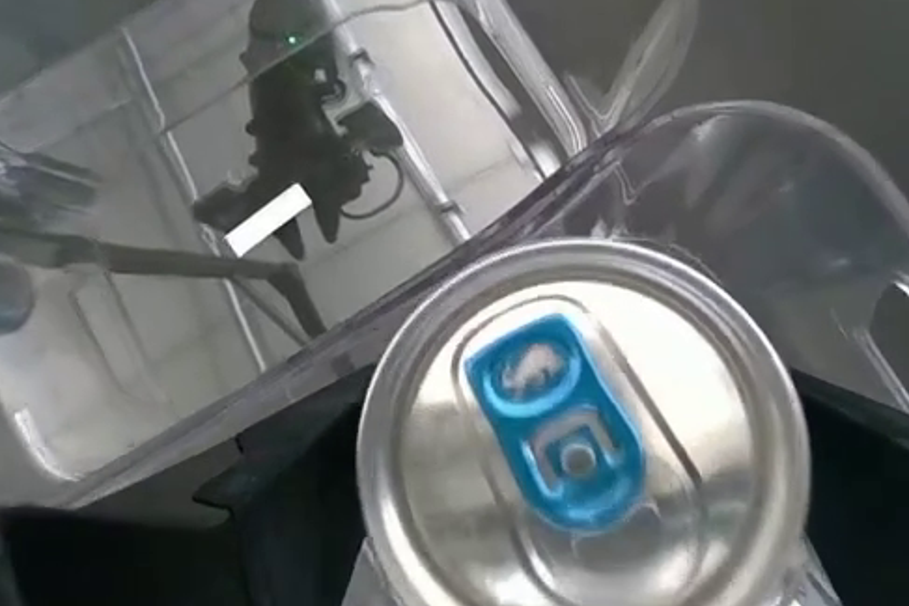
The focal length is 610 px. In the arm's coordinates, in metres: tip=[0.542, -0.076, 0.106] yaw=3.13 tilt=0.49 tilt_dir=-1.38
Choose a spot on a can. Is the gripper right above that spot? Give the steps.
Can: at (575, 429)
Going straight down, the gripper lands at: (582, 384)
Error right in the picture ≈ -0.001 m
Error up in the picture ≈ -0.004 m
Picture right, in the arm's axes = (cos(yaw), sin(yaw)) = (cos(3.13), sin(3.13)) = (-1.000, 0.012)
Picture up, in the arm's axes = (-sin(yaw), cos(yaw)) = (-0.012, -1.000)
Move = error right * picture right + error up * picture up = -0.001 * (-1.000, 0.012) + (-0.004) * (-0.012, -1.000) = (0.001, 0.004) m
Goal = tip + move = (0.542, -0.076) + (0.001, 0.004) = (0.543, -0.072) m
Distance to move = sqrt(0.001^2 + 0.004^2) = 0.004 m
Lined up (within 0.02 m)? 0.004 < 0.02, so yes
